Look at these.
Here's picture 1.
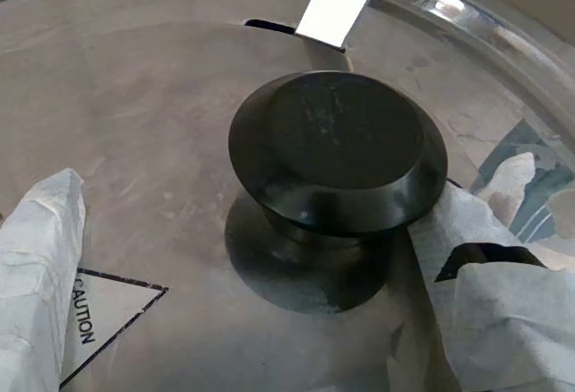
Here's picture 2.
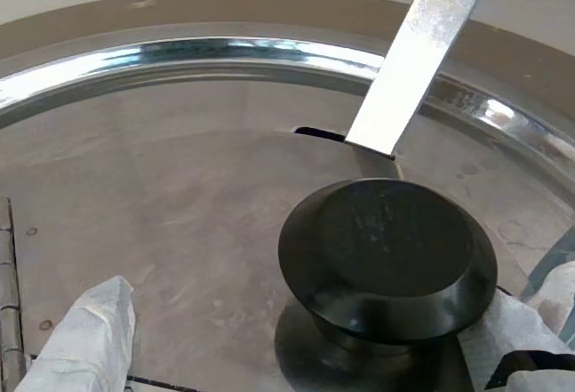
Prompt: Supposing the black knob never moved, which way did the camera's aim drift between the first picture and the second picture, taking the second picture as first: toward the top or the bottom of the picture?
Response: The bottom

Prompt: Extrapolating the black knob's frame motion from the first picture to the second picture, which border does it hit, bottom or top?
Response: Bottom

